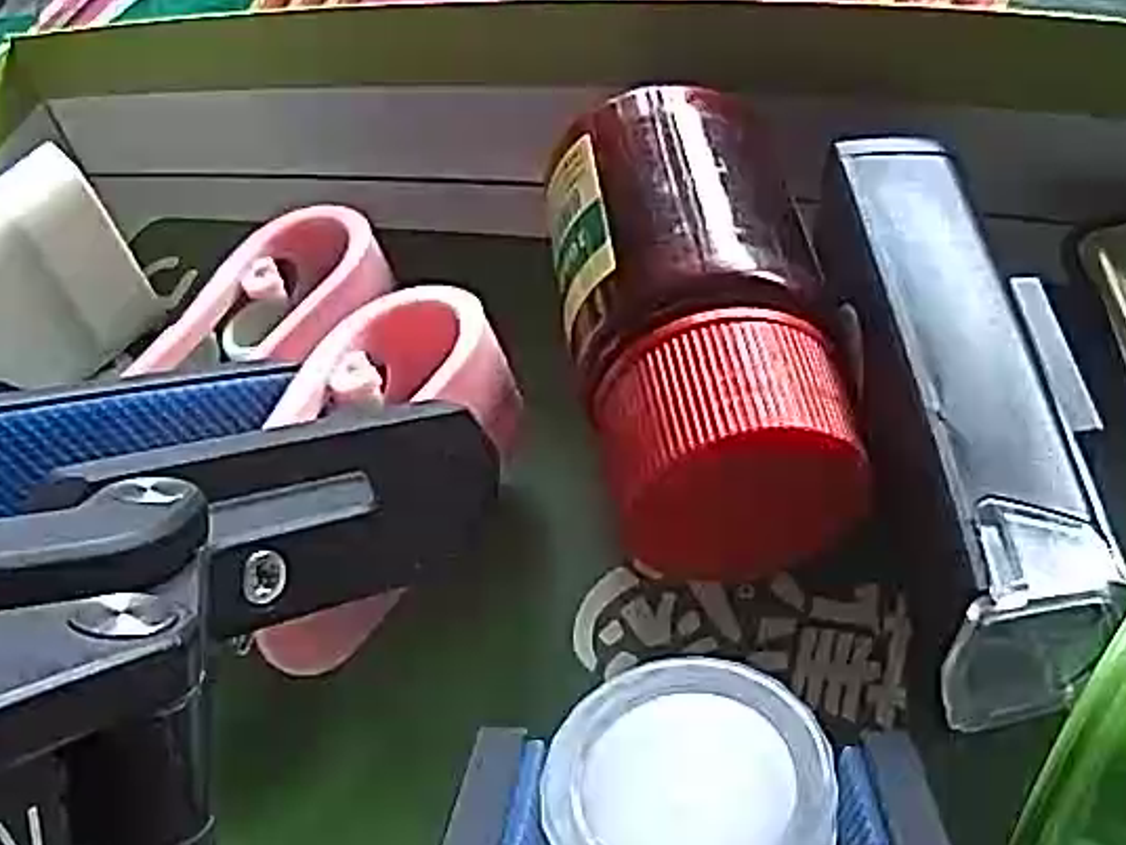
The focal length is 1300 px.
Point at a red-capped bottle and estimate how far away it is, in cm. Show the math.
Position in the image: (692, 295)
Edges: (573, 368), (828, 296)
Size in pixels = sqrt((828 - 573)^2 + (368 - 296)^2) = 265 px
Real size ≈ 2.9 cm
Depth = focal length * real size / size in pixels = 1300 * 2.9 / 265 = 14.2 cm
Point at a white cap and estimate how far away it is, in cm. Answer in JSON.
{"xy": [692, 797], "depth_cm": 11.7}
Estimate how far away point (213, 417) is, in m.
0.145
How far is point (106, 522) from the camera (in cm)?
9.3
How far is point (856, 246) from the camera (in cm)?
14.3
